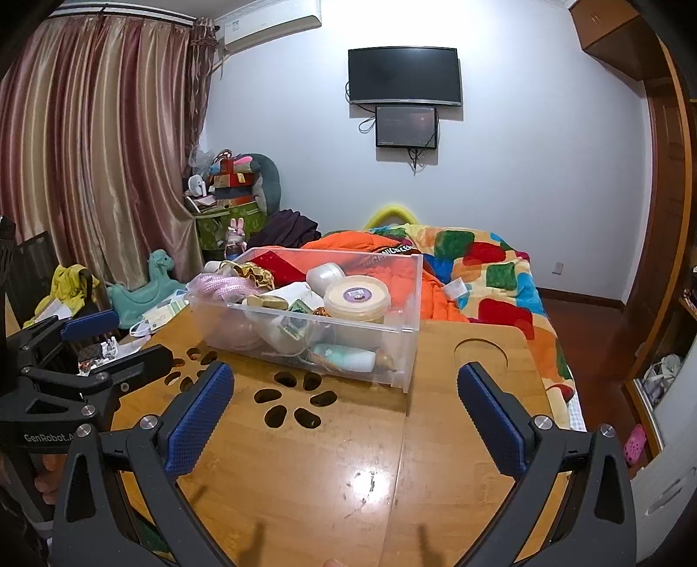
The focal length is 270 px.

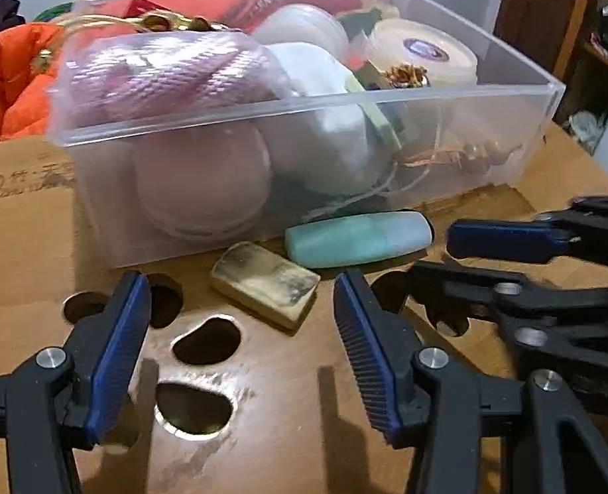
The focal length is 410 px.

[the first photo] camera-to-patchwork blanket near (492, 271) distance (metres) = 0.69
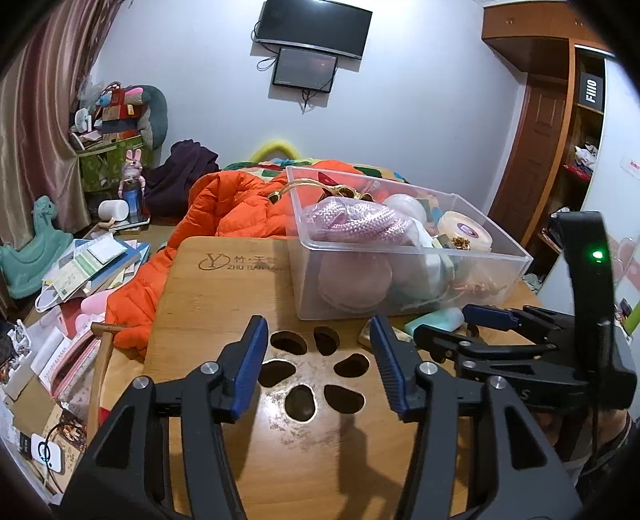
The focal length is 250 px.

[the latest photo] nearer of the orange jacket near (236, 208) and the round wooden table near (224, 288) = round wooden table
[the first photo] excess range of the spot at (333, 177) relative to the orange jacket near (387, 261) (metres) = 1.40
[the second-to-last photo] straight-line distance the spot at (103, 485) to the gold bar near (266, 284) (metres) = 0.09
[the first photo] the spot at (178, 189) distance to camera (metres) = 1.60
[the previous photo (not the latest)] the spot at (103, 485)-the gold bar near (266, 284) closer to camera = spot at (103, 485)
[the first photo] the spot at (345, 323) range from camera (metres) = 0.21
